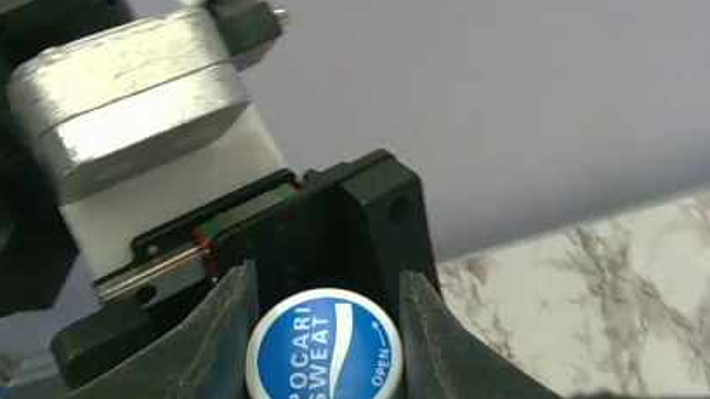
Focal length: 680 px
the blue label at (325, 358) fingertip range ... 1.2 inches
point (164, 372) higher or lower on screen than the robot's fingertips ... lower
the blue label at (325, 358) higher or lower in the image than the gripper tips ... lower
